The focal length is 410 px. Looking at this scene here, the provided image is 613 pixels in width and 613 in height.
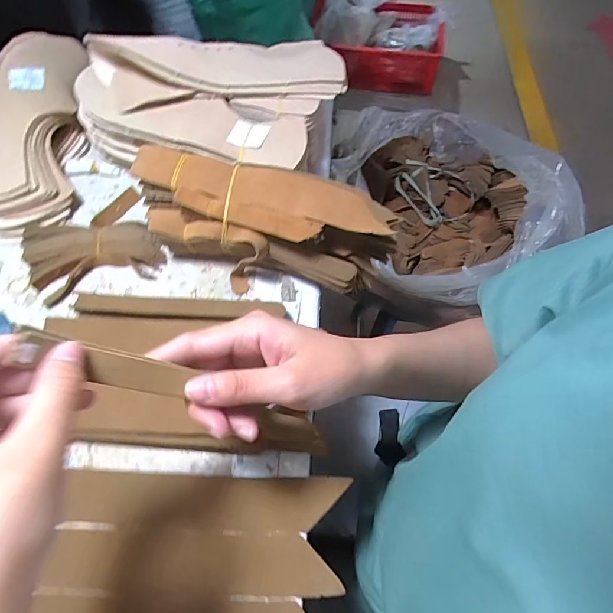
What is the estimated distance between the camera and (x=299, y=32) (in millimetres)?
1640

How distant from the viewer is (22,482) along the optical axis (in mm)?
139

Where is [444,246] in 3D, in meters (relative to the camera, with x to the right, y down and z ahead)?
(0.238, -0.104, 0.702)

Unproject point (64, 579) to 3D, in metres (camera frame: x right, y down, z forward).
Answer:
(-0.172, 0.193, 0.288)

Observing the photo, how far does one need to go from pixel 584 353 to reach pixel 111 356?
23.7 centimetres

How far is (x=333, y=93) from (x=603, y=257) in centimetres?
29.9

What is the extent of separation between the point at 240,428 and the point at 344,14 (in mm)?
2181

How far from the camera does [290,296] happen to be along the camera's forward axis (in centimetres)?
39.4

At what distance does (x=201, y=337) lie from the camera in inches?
8.94

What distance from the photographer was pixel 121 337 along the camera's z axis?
36.4 centimetres

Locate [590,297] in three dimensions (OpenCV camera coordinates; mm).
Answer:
(164, -5, 235)

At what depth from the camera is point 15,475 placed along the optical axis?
0.139 metres

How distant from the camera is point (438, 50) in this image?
175.1cm

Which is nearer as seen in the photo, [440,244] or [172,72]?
[172,72]

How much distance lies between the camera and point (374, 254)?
0.388 metres

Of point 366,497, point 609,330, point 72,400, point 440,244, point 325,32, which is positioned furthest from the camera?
point 325,32

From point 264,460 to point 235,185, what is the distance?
0.232 m

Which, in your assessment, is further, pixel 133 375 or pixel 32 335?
pixel 133 375

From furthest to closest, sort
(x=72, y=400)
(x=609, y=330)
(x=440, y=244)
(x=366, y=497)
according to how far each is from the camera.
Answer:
1. (x=440, y=244)
2. (x=366, y=497)
3. (x=609, y=330)
4. (x=72, y=400)

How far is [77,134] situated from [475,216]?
64.1cm

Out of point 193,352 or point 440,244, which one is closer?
point 193,352

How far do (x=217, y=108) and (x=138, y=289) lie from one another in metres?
0.200

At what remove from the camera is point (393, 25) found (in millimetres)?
1825
